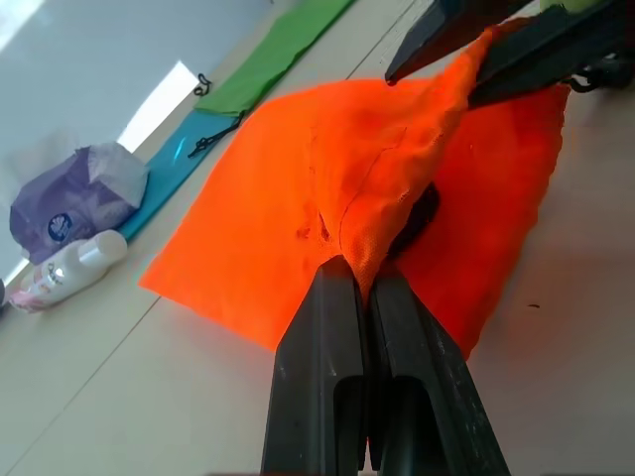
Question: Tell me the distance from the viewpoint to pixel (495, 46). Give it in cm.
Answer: 11.0

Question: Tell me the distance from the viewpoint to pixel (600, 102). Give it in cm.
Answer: 14.0

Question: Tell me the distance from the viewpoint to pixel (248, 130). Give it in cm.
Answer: 22.1

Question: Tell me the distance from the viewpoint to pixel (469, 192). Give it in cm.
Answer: 13.2

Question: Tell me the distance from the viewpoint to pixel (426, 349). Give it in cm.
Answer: 6.4

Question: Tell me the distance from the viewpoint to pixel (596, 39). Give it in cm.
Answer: 9.8

